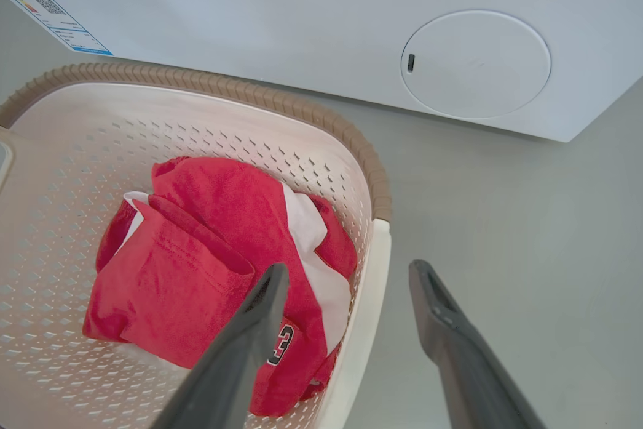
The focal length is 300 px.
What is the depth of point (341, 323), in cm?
21.9
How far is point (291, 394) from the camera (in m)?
0.228
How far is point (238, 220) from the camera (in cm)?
22.7
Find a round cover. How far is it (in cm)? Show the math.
Pixel: (476, 64)
Opposite edges: (401, 64), (550, 64)
Size in pixels = 550 - 401 = 149 px
Physical size: about 10.6 cm
Depth = focal length * physical size / size in pixels = 300 * 10.6 / 149 = 21.3 cm
